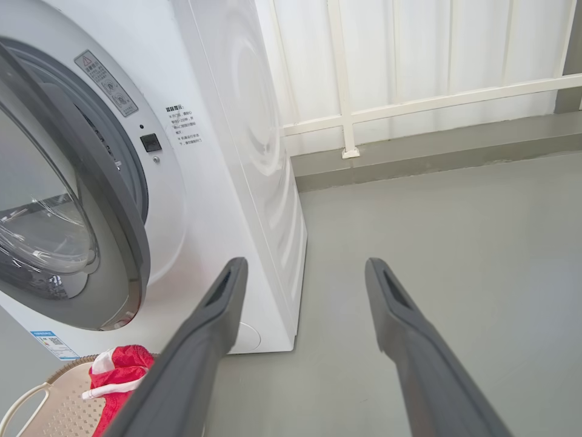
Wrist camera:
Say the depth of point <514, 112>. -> 47.6 in
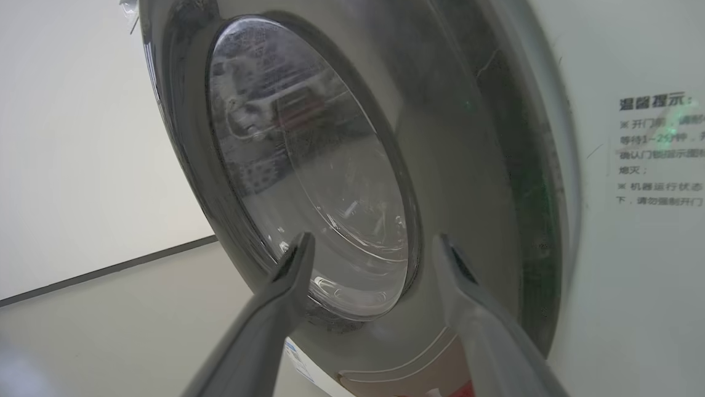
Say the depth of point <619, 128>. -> 4.6 in
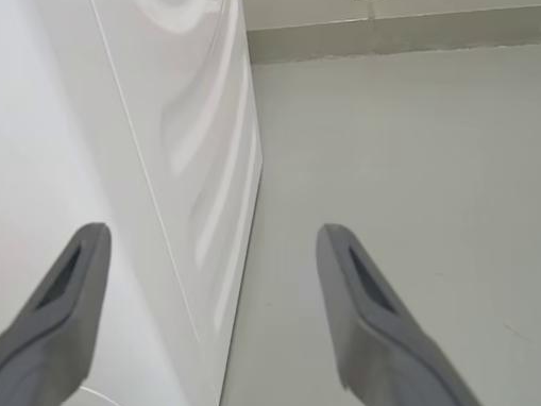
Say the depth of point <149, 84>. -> 12.3 in
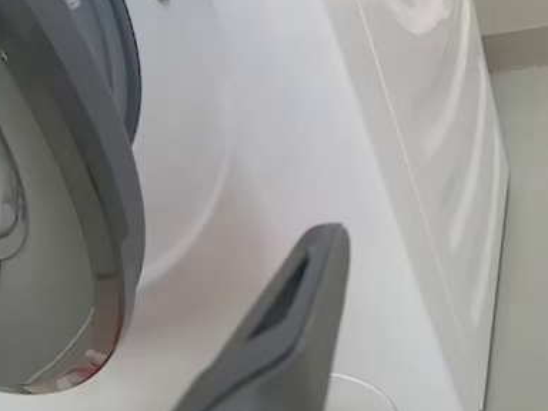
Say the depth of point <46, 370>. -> 20.2 in
